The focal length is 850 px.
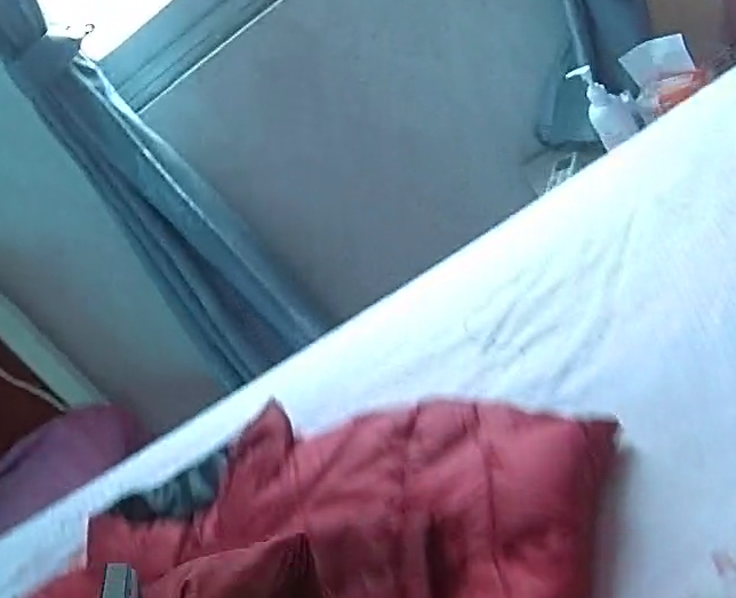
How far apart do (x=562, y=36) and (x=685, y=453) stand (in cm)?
118.0

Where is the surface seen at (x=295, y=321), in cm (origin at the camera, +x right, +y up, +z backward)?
(-12.3, -3.9, -145.3)

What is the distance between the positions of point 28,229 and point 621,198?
1.197m

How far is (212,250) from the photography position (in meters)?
1.368

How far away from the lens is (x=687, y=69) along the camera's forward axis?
4.184 feet

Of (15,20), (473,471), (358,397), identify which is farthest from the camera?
(15,20)

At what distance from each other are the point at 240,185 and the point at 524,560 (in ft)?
3.976

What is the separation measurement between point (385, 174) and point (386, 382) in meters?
0.959

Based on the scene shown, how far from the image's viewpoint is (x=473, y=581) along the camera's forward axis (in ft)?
1.232

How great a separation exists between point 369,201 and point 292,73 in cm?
26.7

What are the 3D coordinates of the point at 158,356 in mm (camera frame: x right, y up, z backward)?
(-405, -109, -1618)

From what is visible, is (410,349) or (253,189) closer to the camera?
(410,349)

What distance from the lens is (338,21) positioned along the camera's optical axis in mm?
1410

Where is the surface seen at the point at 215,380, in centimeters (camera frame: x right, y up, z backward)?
(-29.7, -15.8, -164.5)

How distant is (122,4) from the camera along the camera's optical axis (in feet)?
4.601

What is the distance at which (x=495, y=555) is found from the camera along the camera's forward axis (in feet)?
1.262

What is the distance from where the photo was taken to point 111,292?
61.24 inches

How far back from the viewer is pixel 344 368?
0.658 m

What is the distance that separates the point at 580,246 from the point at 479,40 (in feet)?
3.079

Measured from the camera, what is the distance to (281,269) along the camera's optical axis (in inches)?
60.01

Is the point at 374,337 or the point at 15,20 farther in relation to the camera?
the point at 15,20

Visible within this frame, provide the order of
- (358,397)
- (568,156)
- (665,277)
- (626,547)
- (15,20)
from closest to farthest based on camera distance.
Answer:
(626,547), (665,277), (358,397), (15,20), (568,156)

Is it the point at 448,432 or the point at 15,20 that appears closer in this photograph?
the point at 448,432
